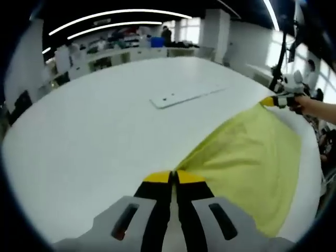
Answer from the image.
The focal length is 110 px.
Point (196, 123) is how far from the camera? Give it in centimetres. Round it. 22cm.
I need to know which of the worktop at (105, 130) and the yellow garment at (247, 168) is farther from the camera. The worktop.
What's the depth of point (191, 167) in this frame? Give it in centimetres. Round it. 14cm.
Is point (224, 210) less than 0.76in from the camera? No.
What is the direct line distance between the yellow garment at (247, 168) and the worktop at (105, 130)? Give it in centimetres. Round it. 26cm.
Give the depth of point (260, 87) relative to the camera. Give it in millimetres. 502mm.
